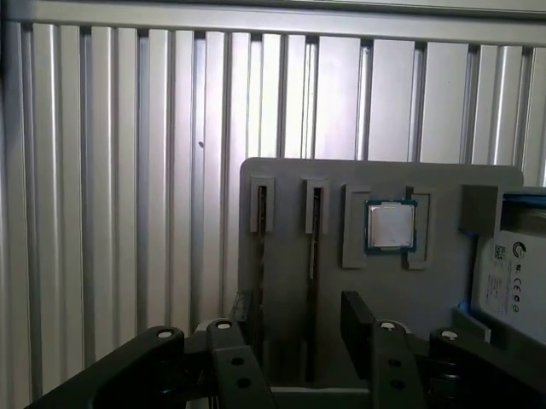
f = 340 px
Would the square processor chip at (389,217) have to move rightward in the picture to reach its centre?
No
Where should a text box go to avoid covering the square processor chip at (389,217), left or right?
Left
